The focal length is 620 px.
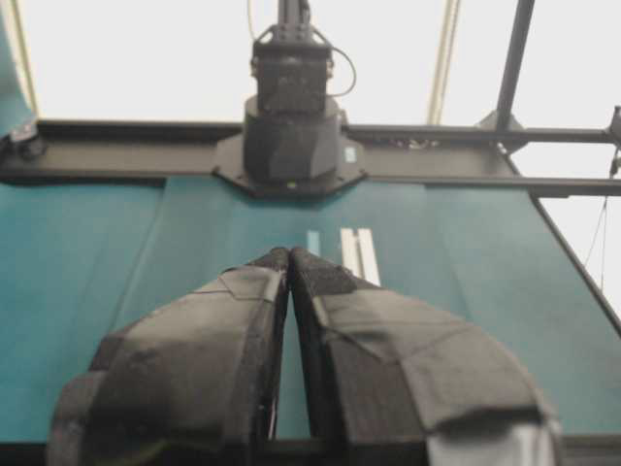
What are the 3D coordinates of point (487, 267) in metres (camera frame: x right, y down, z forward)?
(0.197, 0.040, 0.644)

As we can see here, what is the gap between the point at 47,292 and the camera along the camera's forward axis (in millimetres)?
584

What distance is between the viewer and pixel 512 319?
0.57 m

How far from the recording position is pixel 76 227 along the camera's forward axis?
687mm

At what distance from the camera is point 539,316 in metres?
0.57

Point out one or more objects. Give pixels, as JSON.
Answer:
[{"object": "rail", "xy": [359, 254]}]

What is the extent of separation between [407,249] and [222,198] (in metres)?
0.23

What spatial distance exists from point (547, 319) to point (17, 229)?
22.02 inches

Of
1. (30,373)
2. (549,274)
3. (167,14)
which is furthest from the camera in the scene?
(167,14)

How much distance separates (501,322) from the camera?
56.5 cm

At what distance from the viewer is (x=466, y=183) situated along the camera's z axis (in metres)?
0.80

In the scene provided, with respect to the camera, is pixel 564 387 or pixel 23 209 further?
pixel 23 209

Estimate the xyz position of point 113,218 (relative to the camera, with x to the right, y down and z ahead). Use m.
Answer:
(-0.212, -0.012, 0.702)

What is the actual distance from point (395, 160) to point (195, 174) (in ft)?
0.90

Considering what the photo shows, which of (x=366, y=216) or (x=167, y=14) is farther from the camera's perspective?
(x=167, y=14)

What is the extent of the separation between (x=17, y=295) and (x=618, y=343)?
1.801 ft

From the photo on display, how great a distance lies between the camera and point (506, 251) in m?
0.67

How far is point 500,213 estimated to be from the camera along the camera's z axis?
74.6 cm
